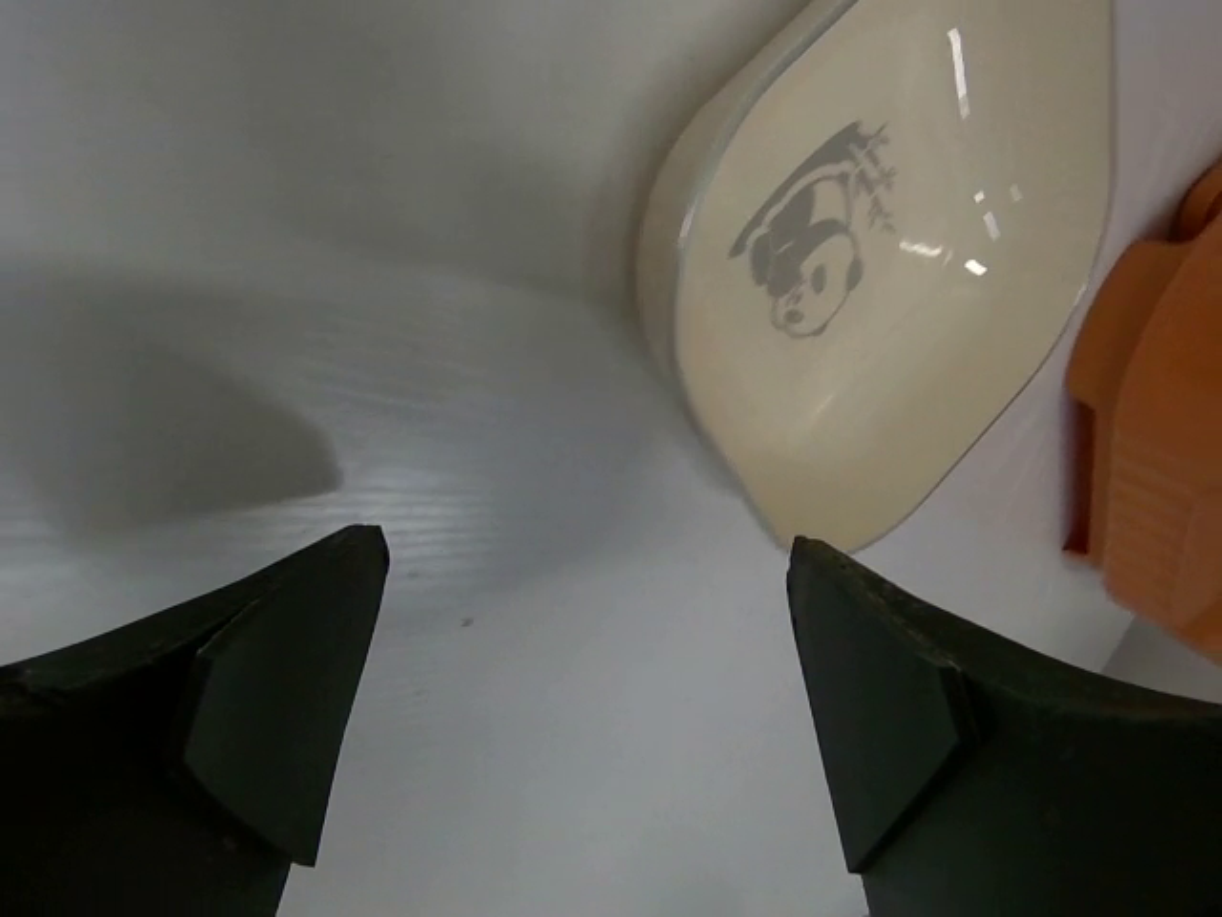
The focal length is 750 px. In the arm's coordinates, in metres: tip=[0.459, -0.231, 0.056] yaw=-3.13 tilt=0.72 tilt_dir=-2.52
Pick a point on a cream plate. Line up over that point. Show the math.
Cream plate: at (875, 218)
Where the gripper would land: (492, 473)
Error right in the picture ≈ 0.123 m
Error up in the picture ≈ 0.047 m
Picture right, in the arm's axes = (cos(yaw), sin(yaw)) = (cos(-3.13), sin(-3.13)) = (-1.000, -0.012)
Picture up, in the arm's axes = (-sin(yaw), cos(yaw)) = (0.012, -1.000)
Move = error right × picture right + error up × picture up = 0.123 × (-1.000, -0.012) + 0.047 × (0.012, -1.000) = (-0.122, -0.048) m
Goal = tip + move = (0.459, -0.231) + (-0.122, -0.048) = (0.337, -0.279) m
Distance to move = √((-0.122)² + (-0.048)²) = 0.131 m
Lined up already (within 0.02 m)? 0.131 ≥ 0.02, so no
